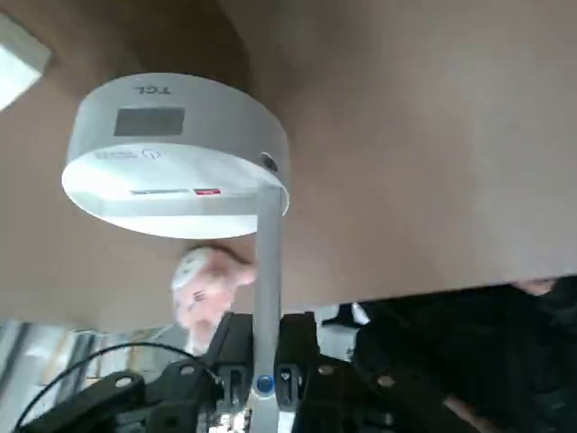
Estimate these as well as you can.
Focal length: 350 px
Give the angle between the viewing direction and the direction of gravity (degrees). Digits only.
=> 59
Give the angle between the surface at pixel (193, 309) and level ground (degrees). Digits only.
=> 50
